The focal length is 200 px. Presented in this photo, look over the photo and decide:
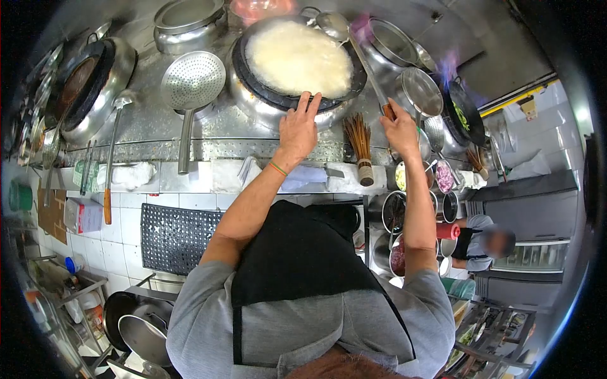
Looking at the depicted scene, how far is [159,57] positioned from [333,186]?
87.9 centimetres

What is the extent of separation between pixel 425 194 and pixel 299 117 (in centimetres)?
32.7

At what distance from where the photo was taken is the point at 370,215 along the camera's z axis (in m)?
0.698

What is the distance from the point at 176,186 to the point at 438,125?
1.200m

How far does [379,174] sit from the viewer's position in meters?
0.662

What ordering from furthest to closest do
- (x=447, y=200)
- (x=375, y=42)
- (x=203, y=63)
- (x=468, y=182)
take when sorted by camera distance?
(x=468, y=182) > (x=447, y=200) > (x=375, y=42) > (x=203, y=63)

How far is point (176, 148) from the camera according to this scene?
55.9cm

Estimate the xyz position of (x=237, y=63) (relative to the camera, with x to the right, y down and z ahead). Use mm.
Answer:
(-210, -396, 535)

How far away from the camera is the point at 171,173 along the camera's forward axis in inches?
20.06

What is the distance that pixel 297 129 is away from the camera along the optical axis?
1.374 feet

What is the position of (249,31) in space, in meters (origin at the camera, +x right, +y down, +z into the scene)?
(-0.168, -0.495, 0.479)

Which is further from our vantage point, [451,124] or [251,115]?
[451,124]

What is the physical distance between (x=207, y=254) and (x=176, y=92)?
55.6 cm

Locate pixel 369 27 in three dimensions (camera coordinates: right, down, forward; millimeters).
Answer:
(331, -757, 677)

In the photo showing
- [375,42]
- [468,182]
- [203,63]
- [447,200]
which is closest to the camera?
[203,63]

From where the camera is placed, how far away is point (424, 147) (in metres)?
0.738

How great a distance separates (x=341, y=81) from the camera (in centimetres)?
55.6

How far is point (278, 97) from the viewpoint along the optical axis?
567 mm

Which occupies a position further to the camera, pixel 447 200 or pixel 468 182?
pixel 468 182

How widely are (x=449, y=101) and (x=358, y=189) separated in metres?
0.767

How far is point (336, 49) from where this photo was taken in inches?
22.80

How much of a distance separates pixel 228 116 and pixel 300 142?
356 mm

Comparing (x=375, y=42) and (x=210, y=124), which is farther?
(x=375, y=42)
